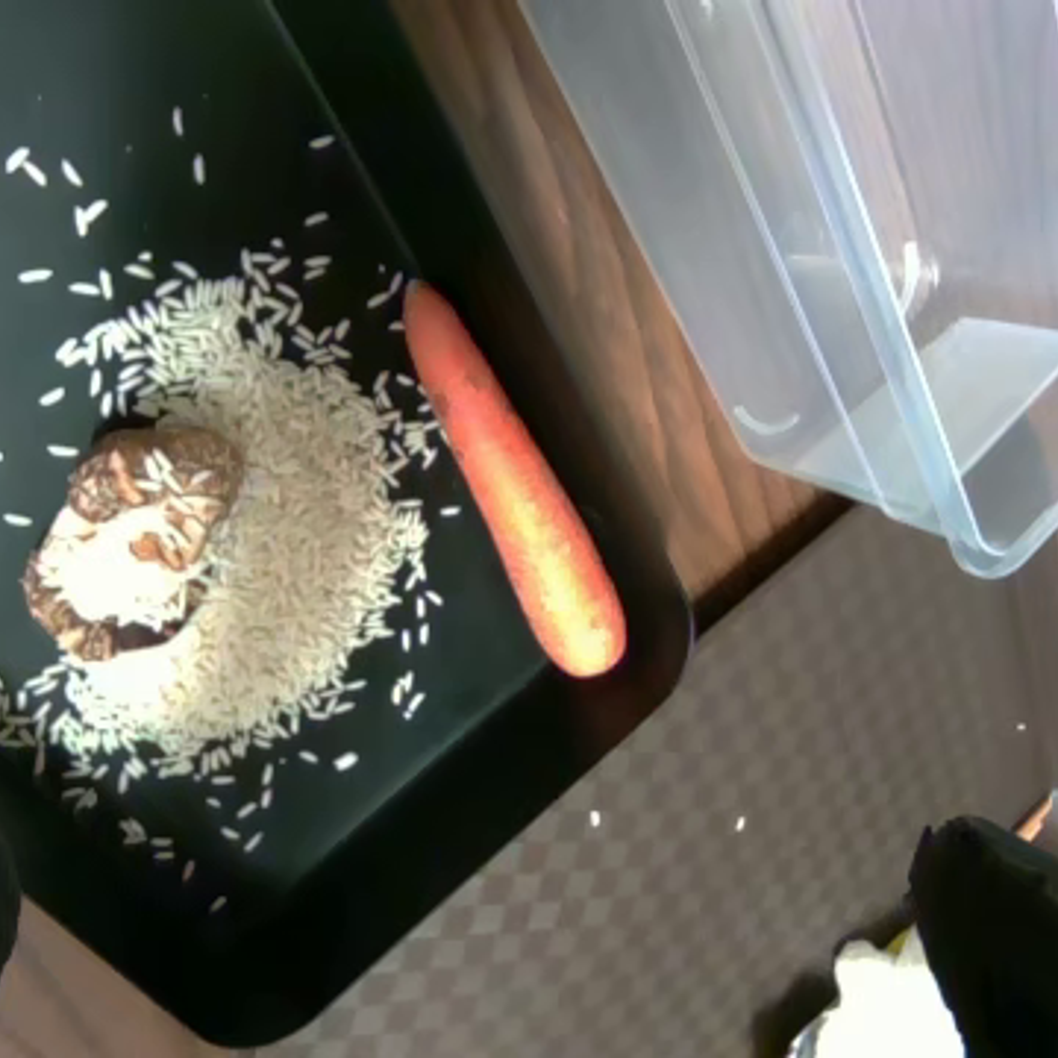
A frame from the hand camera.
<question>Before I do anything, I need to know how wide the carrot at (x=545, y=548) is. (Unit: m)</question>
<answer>0.022 m.</answer>
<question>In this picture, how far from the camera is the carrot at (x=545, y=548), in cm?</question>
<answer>28.8 cm.</answer>
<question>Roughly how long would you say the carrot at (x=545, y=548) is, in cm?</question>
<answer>13.0 cm.</answer>
